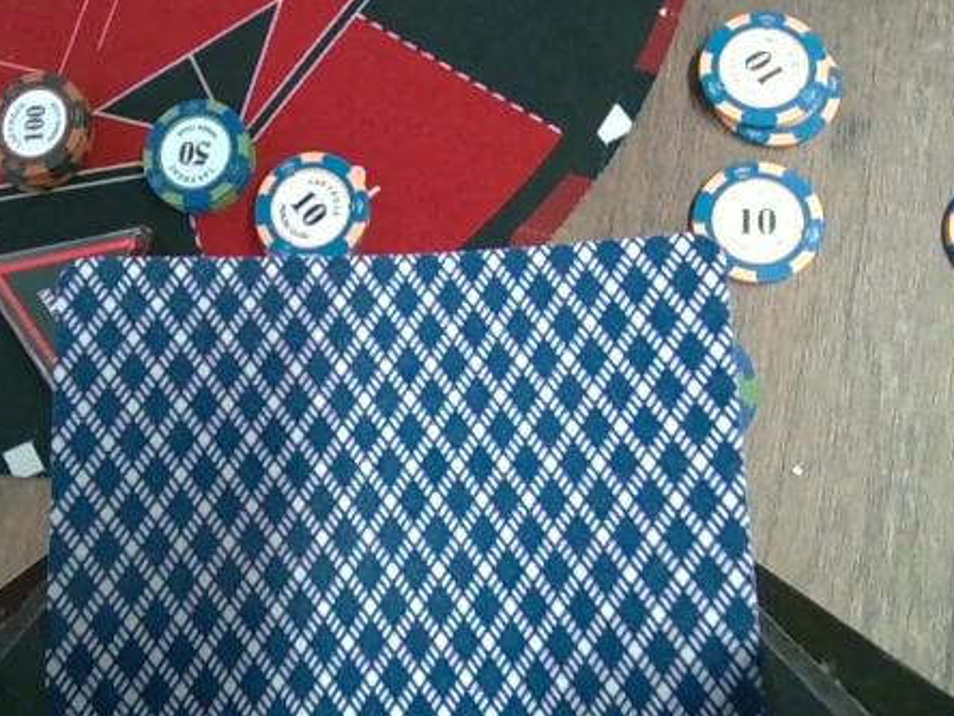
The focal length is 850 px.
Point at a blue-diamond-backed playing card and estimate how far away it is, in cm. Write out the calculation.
Location: (402, 517)
Edges: (52, 511), (746, 511)
Size in the image = 746 − 52 = 694 px
True size ≈ 5.9 cm
Distance = focal length × true size / size in the image = 850 × 5.9 / 694 = 7.2 cm
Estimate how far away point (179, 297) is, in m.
0.078
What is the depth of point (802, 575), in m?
0.251
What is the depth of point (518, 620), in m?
0.071
